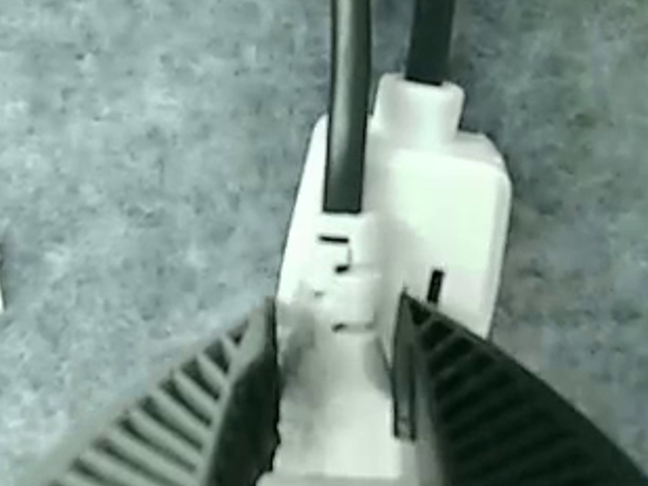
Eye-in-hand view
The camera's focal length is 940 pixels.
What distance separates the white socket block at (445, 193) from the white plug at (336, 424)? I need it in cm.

Roughly 3.3 centimeters.

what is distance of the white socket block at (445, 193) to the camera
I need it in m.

0.125 meters.

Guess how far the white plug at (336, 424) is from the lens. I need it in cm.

Maybe 12.5 centimeters.

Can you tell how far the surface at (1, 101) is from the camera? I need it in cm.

Estimated at 13.9 centimeters.

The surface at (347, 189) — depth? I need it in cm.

Close to 12.2 centimeters.

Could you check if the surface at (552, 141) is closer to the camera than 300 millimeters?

yes

